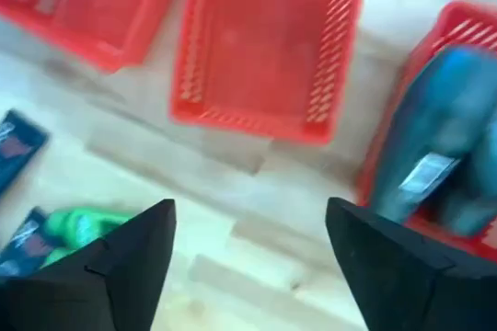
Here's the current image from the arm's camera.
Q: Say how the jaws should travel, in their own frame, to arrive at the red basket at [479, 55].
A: Travel 0.115 meters to the right, 0.055 meters up and 0.062 meters forward.
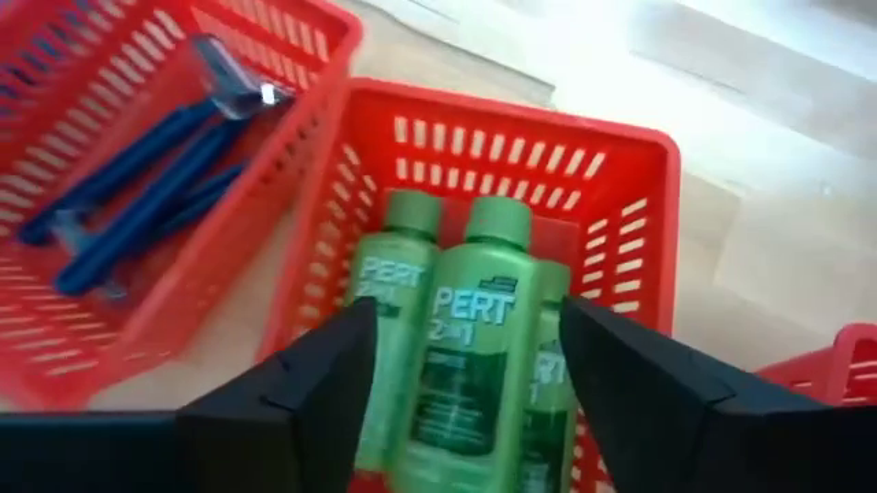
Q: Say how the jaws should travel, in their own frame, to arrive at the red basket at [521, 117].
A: Travel 0.017 meters to the right, 0.044 meters up and 0.056 meters forward.
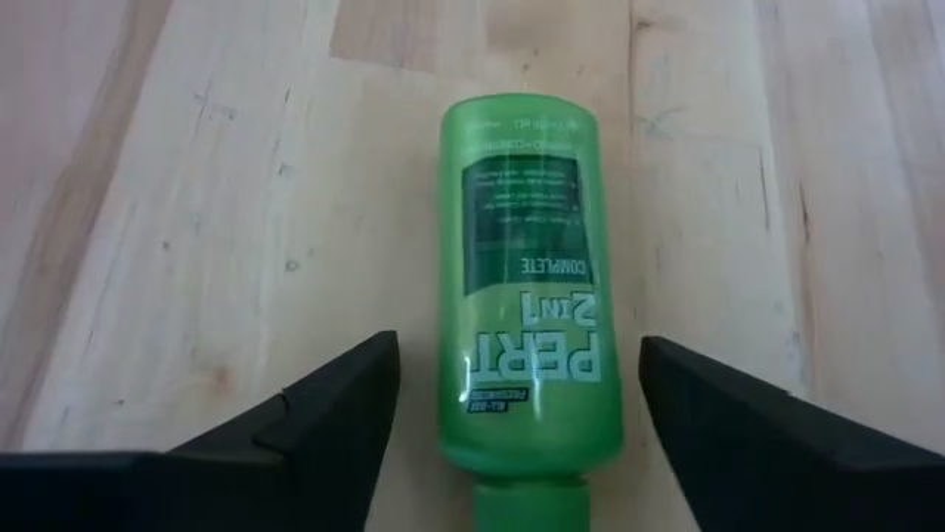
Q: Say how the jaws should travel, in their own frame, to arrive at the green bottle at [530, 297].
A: Travel 0.000 meters to the right, 0.020 meters up and 0.014 meters back.
